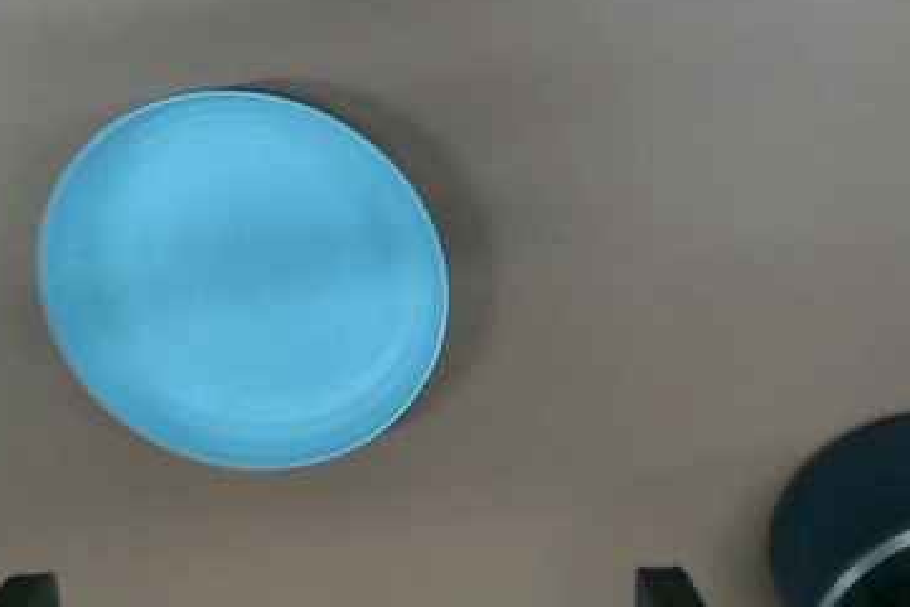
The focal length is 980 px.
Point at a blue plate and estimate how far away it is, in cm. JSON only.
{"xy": [245, 288], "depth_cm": 49.9}
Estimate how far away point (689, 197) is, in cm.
46.6
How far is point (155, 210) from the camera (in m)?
0.487
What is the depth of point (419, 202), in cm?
46.4
